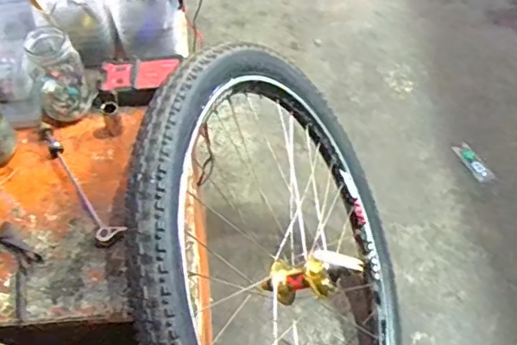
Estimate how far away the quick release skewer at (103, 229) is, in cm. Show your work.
Endpoints: (39, 127), (120, 237)
True span: about 15.9 cm
Span in the image = sqrt((120 - 39)^2 + (237 - 127)^2) = 137 px
Focal length: about 580 px
Depth = focal length * true span / span in the image = 580 * 15.9 / 137 = 67.3 cm
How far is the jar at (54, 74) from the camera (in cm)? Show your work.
Endpoints: (37, 27), (78, 120)
True span: about 12.2 cm
Span in the image = sqrt((78 - 37)^2 + (120 - 27)^2) = 102 px
Depth = focal length * true span / span in the image = 580 * 12.2 / 102 = 69.4 cm
